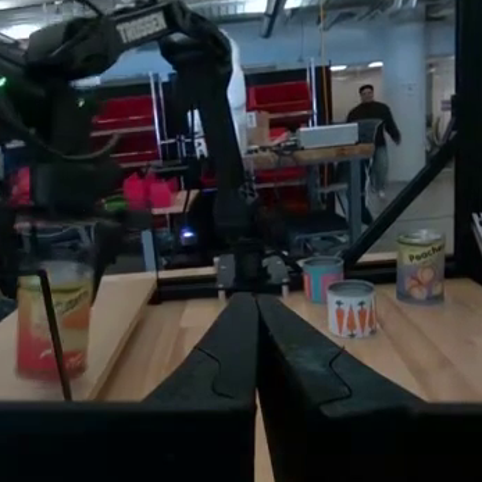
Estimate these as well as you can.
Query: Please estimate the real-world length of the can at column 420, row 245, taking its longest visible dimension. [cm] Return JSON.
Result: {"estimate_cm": 10.8}
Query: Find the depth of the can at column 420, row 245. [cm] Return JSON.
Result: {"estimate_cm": 64.7}
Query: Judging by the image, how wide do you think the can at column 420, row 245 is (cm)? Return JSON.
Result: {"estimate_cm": 6.4}
